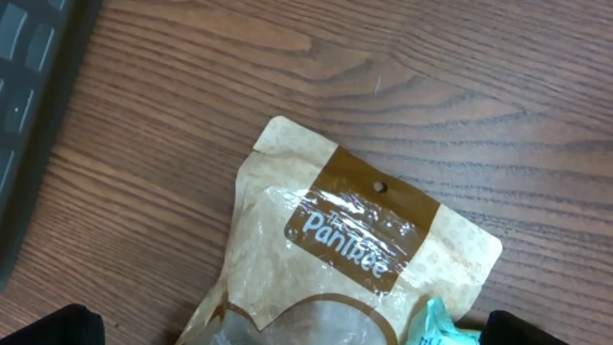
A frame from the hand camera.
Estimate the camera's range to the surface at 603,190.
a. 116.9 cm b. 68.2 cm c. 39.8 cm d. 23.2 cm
d
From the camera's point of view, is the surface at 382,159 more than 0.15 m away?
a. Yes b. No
a
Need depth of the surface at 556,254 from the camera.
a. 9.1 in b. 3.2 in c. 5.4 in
a
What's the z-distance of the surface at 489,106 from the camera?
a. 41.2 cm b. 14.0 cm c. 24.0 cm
c
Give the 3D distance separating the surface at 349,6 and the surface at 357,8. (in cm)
0.5 cm
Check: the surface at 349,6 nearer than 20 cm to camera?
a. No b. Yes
a
